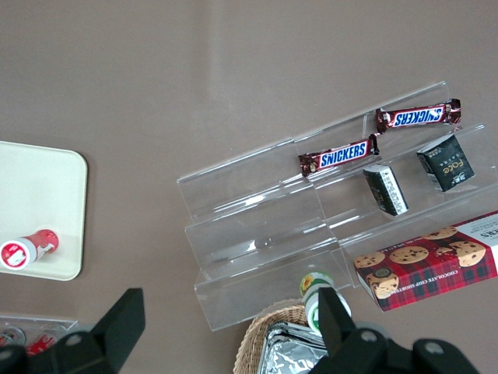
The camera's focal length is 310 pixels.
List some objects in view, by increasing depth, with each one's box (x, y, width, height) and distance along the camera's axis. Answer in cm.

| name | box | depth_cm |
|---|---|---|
| small black box | [363, 164, 46, 52] | 46.7 |
| small black box | [417, 135, 58, 57] | 46.9 |
| snickers candy bar | [376, 98, 85, 36] | 51.2 |
| snickers candy bar | [299, 134, 80, 43] | 51.3 |
| silver foil package | [258, 322, 69, 52] | 53.6 |
| clear plastic container | [185, 181, 146, 98] | 55.5 |
| clear plastic container | [295, 82, 159, 100] | 56.0 |
| clear plastic organizer | [177, 82, 321, 248] | 56.1 |
| wicker basket | [233, 304, 74, 70] | 57.3 |
| clear plastic container | [177, 139, 124, 84] | 57.8 |

